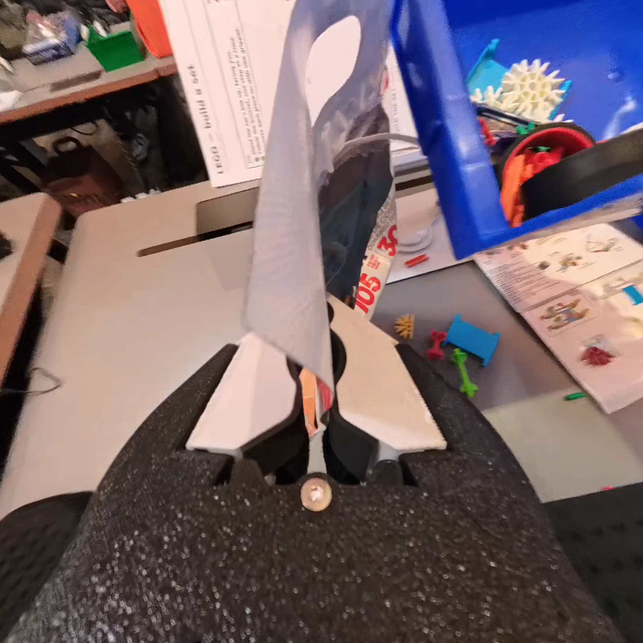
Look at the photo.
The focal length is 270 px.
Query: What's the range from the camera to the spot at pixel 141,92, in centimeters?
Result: 133.6 cm.
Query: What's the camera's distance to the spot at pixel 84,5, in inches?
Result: 52.9 in.
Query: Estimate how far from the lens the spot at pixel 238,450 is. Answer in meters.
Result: 0.063 m.
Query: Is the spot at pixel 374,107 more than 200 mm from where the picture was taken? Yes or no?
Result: No.
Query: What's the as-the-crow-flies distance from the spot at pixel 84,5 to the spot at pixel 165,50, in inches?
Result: 23.6 in.
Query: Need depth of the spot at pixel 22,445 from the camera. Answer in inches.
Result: 15.0 in.
